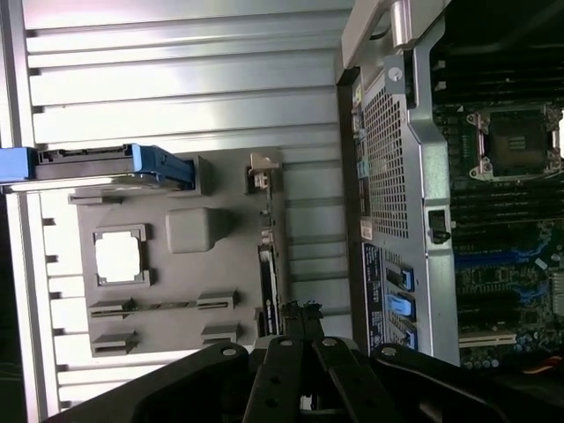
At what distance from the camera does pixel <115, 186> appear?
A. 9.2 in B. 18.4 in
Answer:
A
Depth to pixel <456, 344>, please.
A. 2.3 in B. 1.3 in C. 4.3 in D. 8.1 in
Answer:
D
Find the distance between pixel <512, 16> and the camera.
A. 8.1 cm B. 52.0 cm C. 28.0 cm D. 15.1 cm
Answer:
C
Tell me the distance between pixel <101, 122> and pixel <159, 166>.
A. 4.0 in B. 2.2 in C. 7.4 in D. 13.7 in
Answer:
C
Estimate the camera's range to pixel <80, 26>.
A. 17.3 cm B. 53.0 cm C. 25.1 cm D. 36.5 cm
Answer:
D
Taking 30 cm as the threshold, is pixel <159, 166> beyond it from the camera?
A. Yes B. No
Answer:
B
